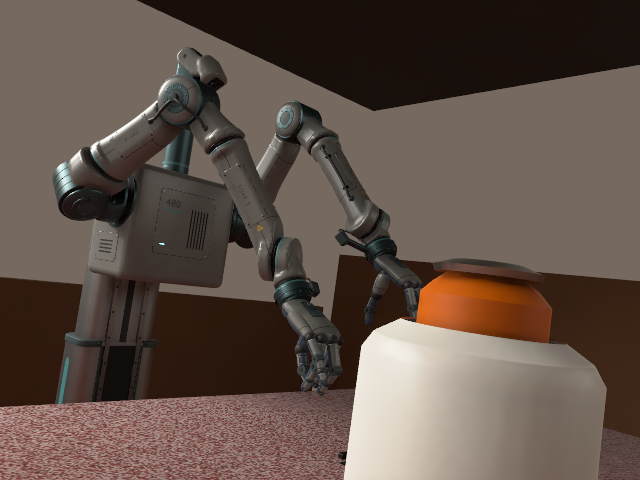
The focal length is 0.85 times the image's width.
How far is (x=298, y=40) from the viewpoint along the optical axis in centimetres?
285.7

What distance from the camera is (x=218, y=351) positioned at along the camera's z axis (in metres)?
3.088

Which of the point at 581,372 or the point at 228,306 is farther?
the point at 228,306

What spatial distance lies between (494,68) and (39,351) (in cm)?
261.8

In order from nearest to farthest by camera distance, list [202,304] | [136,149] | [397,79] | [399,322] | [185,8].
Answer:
[399,322]
[136,149]
[185,8]
[202,304]
[397,79]

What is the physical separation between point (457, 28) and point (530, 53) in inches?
16.55

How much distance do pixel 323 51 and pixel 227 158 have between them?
218.4cm

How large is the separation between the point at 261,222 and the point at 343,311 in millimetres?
2413

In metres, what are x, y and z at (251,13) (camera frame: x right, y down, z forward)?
(-0.330, -1.090, 2.629)

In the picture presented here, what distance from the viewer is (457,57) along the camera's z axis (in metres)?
2.795

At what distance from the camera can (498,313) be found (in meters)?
0.420

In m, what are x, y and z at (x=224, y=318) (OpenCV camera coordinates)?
(-0.543, 0.446, 3.105)

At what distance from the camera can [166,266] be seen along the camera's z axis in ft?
3.838

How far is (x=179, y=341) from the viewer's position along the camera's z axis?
114.93 inches

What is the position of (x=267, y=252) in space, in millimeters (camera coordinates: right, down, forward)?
(-89, 21, 926)

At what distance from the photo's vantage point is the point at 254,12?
2.614m

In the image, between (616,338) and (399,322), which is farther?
(616,338)

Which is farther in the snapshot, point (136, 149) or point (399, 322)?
point (136, 149)

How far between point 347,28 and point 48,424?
2.350 metres

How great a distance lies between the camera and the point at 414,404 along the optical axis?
0.394 meters

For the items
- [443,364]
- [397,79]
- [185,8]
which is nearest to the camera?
[443,364]

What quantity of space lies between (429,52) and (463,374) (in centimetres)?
266.1

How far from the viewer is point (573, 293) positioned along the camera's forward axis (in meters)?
2.334
